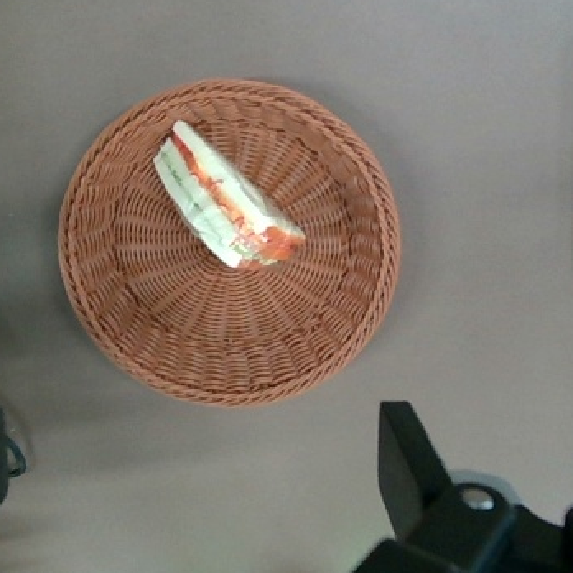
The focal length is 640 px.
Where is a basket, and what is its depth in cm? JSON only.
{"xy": [122, 320], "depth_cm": 58.8}
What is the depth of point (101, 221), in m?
0.573
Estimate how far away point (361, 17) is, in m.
0.559
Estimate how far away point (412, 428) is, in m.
0.128
